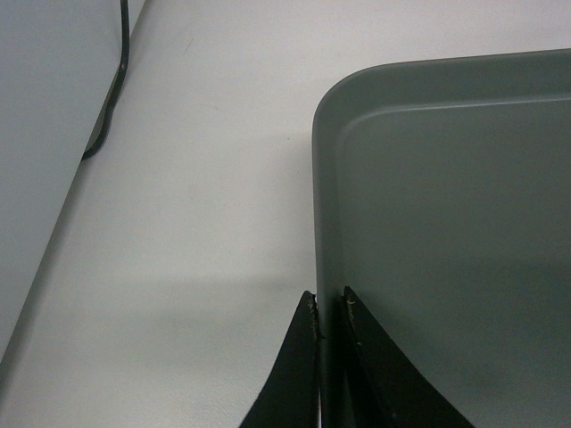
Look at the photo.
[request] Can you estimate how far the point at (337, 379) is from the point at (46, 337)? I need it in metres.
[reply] It's about 0.145 metres.
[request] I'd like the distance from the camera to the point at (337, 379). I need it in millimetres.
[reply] Roughly 88 millimetres from the viewpoint.
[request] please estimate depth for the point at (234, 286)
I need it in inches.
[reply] About 6.2 inches from the camera.
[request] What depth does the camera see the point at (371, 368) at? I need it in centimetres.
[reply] Looks like 7.2 centimetres.
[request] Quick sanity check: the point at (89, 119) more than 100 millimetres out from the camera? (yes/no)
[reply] Yes
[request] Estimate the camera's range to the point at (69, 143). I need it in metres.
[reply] 0.185 metres.
